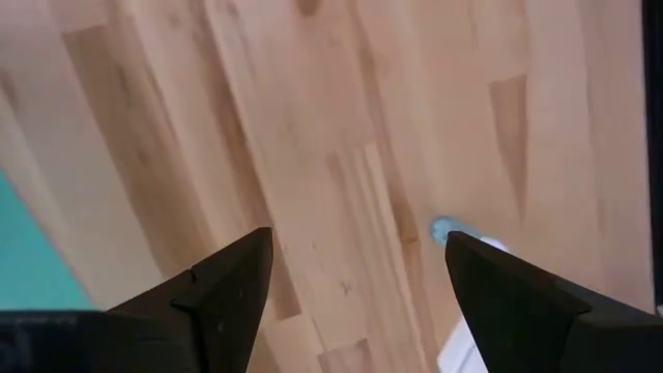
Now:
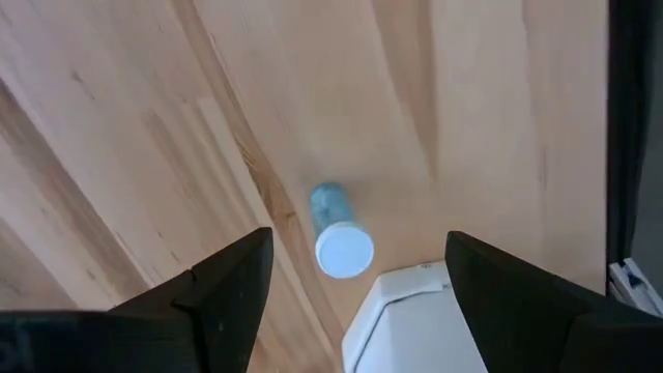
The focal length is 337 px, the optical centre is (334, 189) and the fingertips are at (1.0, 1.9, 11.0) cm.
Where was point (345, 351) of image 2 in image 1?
[442, 366]
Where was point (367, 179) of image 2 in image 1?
[474, 214]
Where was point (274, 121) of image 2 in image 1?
[414, 163]
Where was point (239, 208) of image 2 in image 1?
[378, 232]
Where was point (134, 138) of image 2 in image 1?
[316, 171]
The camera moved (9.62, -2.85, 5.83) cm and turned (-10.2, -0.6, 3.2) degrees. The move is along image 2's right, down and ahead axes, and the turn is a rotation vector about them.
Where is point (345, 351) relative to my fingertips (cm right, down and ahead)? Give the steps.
In image 1: (442, 366)
Lens distortion: small
With the camera's turn undone = (442, 366) rotated by (10.2, 0.6, -3.2) degrees = (446, 290)
Shift in x = 446 - 345 = 101 px
Pixels from centre = 446 - 334 = 112 px
Depth = (focal length × move right - pixels from centre × move ahead) / shift = (337 × 9.62 - 112 × 5.83) / 101 = (3241.94 - 652.96) / 101 = 2588.98 / 101 = 25.6 cm
Right of the camera = (x - centre x) × depth / focal length = (345 - 334) × 25.6 / 337 = 0.8 cm
Down from the camera = (y - centre y) × depth / focal length = (351 - 189) × 25.6 / 337 = 12.3 cm
From the fingertips = (right, down, depth) - fingertips = (0.8, 12.3, 25.6) - (1.0, 1.9, 11.0) = (-0.2, 10.4, 14.6) cm
Would closing now pinch that exact spot? no
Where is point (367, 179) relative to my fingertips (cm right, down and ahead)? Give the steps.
In image 1: (474, 214)
Lens distortion: small
With the camera's turn undone = (474, 214) rotated by (10.2, 0.6, -3.2) degrees = (478, 146)
Shift in x = 478 - 367 = 111 px
Pixels from centre = 478 - 334 = 144 px
Depth = (focal length × move right - pixels from centre × move ahead) / shift = (337 × 9.62 - 144 × 5.83) / 111 = (3241.94 - 839.52) / 111 = 2402.42 / 111 = 21.6 cm
Right of the camera = (x - centre x) × depth / focal length = (367 - 334) × 21.6 / 337 = 2.1 cm
Down from the camera = (y - centre y) × depth / focal length = (179 - 189) × 21.6 / 337 = -0.6 cm
From the fingertips = (right, down, depth) - fingertips = (2.1, -0.6, 21.6) - (1.0, 1.9, 11.0) = (1.1, -2.5, 10.6) cm
Would closing now pinch that exact spot? no
